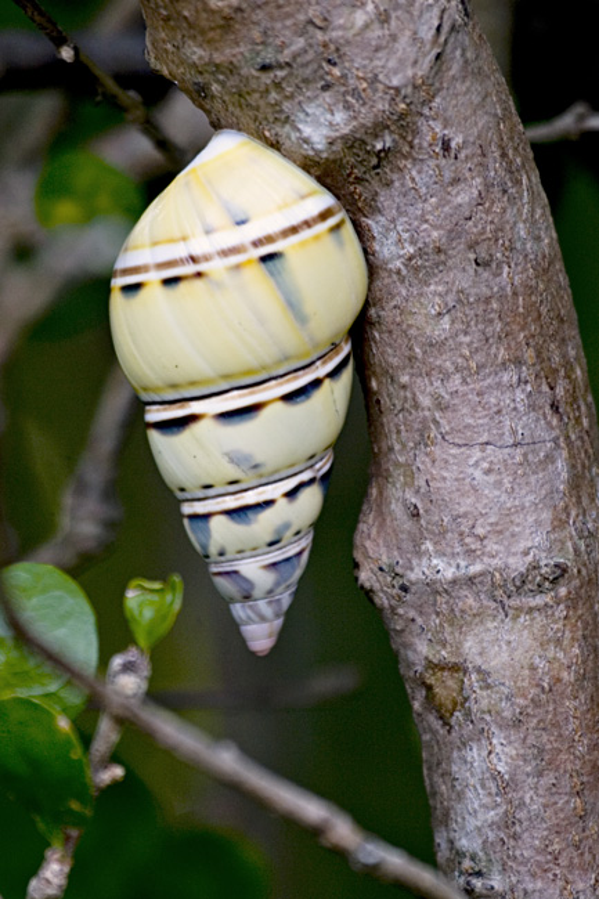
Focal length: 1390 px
Along the camera's viewing axis, the green leaf located at 85,190 is 194 mm out.
Along the camera's viewing axis, the snail shell located at 244,360 is 136 mm out.
The camera's distance to pixel 473,75 comes out to 129 mm.
Pixel 381,569 is at a depth of 143 mm.
Pixel 161,418 sits 141 mm from the camera.
